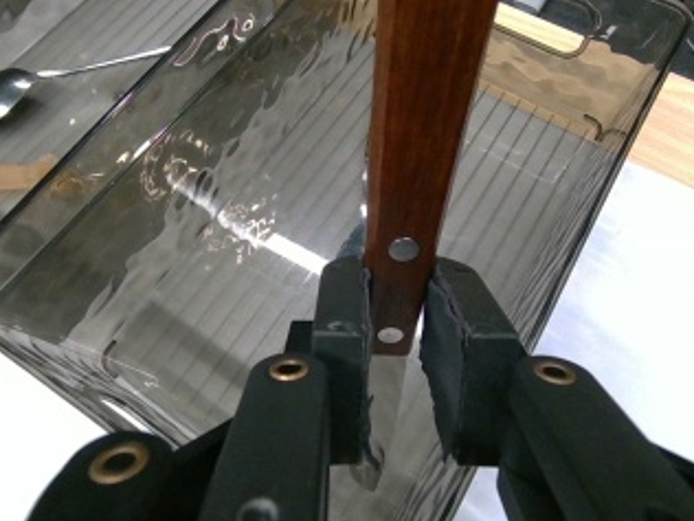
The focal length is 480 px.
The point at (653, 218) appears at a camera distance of 24.0 centimetres.
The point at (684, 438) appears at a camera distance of 20.2 centimetres.
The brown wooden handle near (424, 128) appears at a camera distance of 7.2 centimetres.
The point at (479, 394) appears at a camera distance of 7.3 centimetres.
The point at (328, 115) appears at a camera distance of 27.1 centimetres.
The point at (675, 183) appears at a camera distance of 24.7 centimetres.
